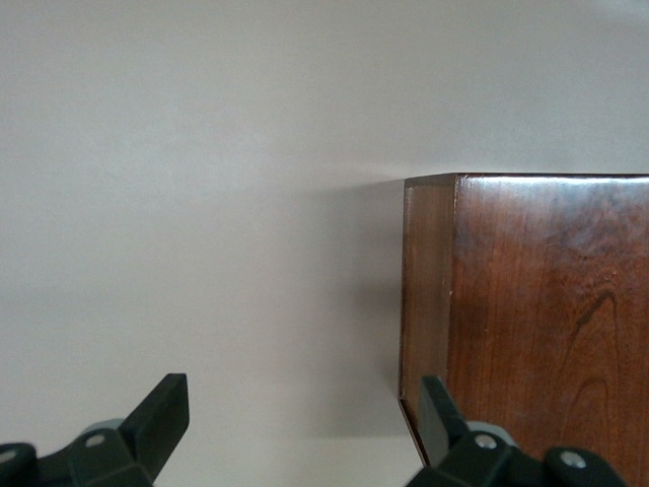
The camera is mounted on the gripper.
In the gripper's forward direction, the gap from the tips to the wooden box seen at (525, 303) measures 22 cm.
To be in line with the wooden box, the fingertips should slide 20 cm right.
